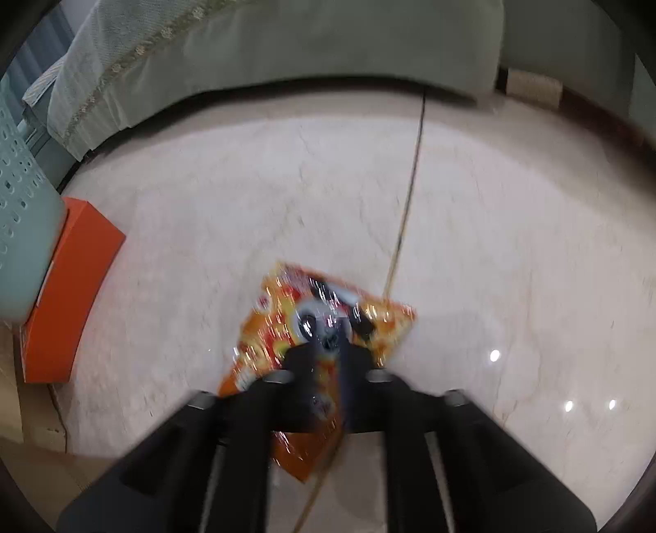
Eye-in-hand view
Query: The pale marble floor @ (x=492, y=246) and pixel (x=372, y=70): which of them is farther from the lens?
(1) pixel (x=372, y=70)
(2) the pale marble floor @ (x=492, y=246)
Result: 1
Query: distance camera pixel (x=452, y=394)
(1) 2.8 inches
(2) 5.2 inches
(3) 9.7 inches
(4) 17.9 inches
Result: 1
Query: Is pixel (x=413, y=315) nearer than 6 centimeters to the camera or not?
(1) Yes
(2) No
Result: 2
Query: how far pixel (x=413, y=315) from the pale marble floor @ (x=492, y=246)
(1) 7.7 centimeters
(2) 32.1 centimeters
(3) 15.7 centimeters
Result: 1
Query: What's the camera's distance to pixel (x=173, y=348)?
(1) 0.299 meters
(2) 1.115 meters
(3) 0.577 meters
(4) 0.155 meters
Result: 4
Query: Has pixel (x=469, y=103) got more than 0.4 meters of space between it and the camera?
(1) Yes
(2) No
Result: 2
